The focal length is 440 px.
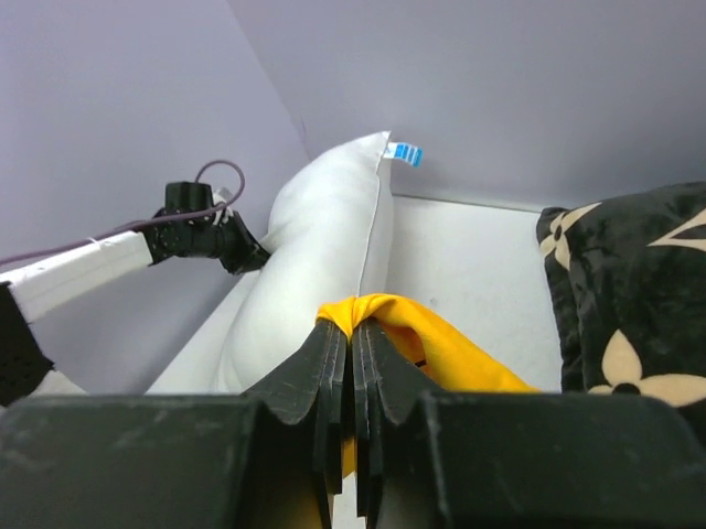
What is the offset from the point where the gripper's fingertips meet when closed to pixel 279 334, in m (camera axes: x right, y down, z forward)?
(-0.101, 0.086, 0.486)

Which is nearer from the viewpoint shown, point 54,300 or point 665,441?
point 665,441

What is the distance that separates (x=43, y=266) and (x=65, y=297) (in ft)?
0.14

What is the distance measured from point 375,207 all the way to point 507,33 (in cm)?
33.4

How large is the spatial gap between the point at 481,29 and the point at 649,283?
1.427ft

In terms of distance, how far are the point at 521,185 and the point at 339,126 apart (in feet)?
1.42

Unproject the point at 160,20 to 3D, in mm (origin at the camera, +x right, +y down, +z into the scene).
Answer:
(-356, -455, 804)

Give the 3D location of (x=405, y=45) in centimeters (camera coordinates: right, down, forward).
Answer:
(9.5, -37.8, 75.1)

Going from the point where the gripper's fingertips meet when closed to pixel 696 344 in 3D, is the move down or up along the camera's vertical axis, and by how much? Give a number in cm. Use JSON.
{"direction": "down", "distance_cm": 6.5}

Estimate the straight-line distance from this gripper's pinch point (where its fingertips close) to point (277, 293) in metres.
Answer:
0.53

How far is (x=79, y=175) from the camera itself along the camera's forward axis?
0.76m

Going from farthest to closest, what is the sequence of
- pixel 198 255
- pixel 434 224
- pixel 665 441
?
pixel 434 224 → pixel 198 255 → pixel 665 441

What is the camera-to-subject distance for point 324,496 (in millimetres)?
68

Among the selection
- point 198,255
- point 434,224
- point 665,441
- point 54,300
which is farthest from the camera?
point 434,224

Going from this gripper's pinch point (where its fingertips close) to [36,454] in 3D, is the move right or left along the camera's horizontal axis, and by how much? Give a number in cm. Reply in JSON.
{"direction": "left", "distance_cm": 2.0}

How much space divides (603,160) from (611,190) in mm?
65

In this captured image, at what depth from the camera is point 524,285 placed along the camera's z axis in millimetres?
743

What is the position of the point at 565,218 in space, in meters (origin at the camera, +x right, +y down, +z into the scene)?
(0.354, -0.073, 0.713)

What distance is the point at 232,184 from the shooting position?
1.01m

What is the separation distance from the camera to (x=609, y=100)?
2.062ft

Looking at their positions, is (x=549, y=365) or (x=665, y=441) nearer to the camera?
(x=665, y=441)

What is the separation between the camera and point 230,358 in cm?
69.9

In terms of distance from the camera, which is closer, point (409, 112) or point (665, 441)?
point (665, 441)

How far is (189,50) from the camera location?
0.86m

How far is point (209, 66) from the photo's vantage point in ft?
2.95

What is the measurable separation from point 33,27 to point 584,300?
0.92 metres

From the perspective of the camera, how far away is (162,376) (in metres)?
0.91
